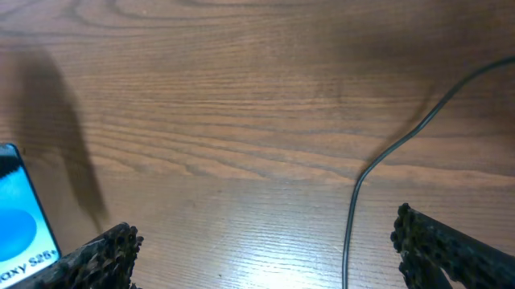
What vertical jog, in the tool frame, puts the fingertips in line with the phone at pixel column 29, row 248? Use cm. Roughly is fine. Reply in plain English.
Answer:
The up/down move of the end effector in its own frame that lines it up with the phone at pixel column 29, row 248 is 15 cm down.
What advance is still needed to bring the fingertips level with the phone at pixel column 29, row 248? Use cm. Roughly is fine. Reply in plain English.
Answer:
To be level with the phone at pixel column 29, row 248, the gripper must still advance 13 cm.
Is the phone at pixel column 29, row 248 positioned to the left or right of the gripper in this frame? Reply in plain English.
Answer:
To grasp the phone at pixel column 29, row 248, the jaws have to slide left.
